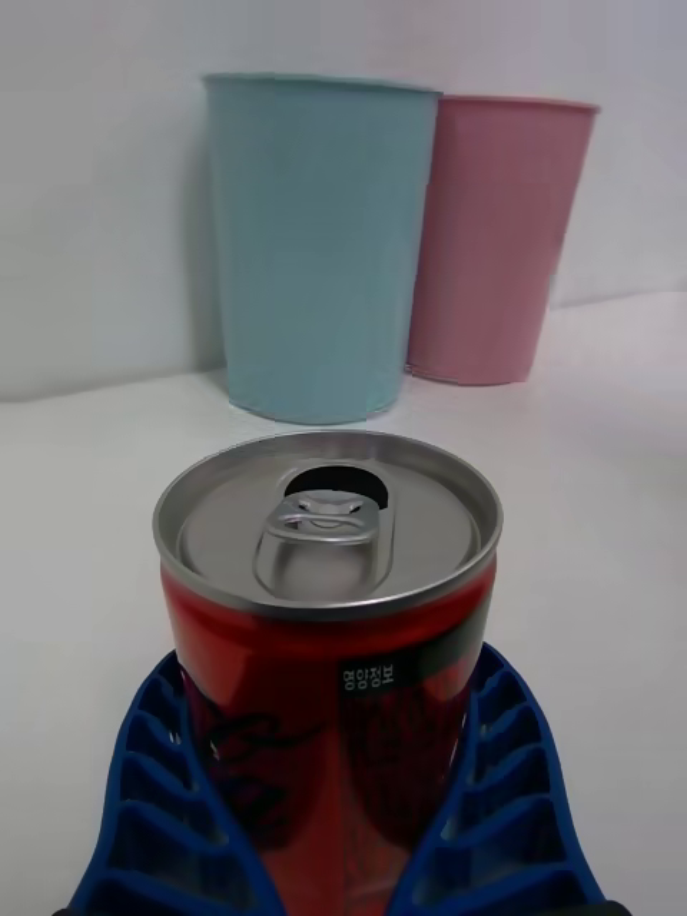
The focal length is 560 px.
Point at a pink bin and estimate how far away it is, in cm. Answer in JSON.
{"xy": [500, 195], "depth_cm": 42.9}
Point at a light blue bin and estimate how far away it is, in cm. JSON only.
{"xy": [318, 218], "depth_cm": 35.6}
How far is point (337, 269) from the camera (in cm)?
37.5
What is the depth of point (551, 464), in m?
0.393
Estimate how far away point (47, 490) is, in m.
0.346
